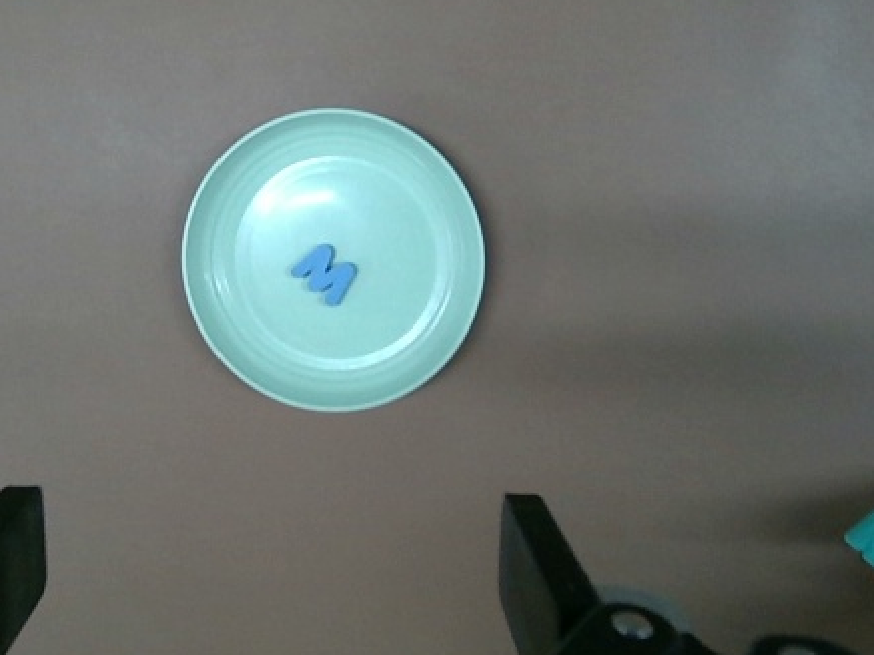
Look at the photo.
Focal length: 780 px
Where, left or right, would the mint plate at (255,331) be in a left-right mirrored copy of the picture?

right

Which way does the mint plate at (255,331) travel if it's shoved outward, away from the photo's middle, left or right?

left

